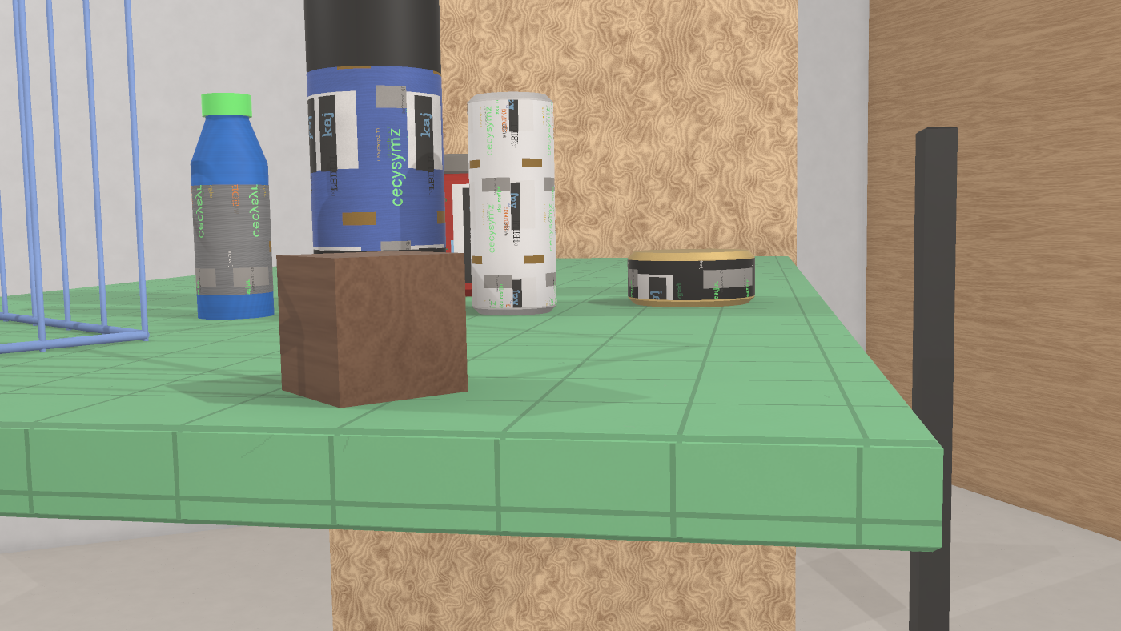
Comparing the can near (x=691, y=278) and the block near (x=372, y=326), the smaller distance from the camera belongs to the block.
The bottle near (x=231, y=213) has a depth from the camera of 64.6 cm.
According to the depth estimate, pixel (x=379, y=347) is 34.4 cm from the camera.
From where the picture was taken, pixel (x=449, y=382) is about 36.0 cm away.
